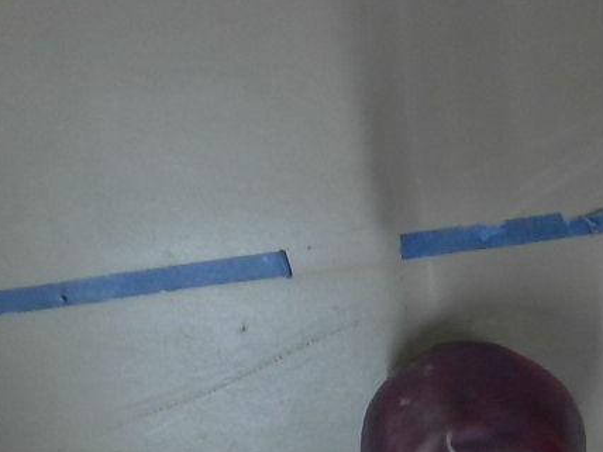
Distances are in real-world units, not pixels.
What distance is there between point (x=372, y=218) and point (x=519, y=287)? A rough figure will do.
Roughly 61 millimeters.
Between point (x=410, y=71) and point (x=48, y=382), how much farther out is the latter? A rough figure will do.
Around 45 millimeters, I think.
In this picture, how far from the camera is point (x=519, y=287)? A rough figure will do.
239 millimeters, roughly.
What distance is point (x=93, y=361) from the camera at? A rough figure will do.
It's roughly 266 millimeters from the lens.
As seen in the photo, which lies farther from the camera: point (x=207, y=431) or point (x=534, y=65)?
Point (x=207, y=431) is the more distant one.
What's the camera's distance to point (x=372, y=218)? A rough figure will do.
239 millimeters.
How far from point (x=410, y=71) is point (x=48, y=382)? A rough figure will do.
Somewhere around 187 millimeters.
